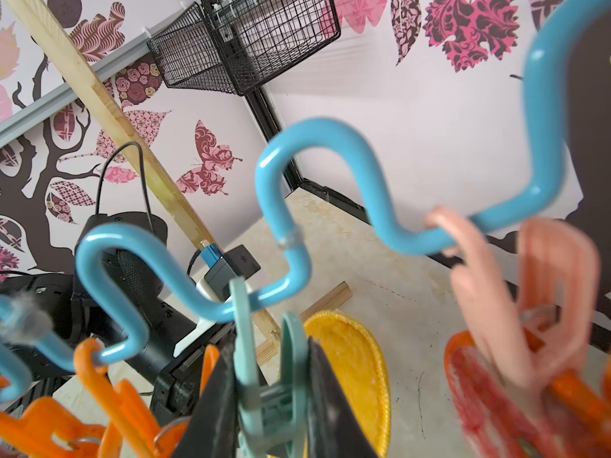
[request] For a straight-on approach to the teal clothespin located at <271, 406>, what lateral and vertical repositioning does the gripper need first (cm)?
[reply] right by 0.0 cm; down by 0.2 cm
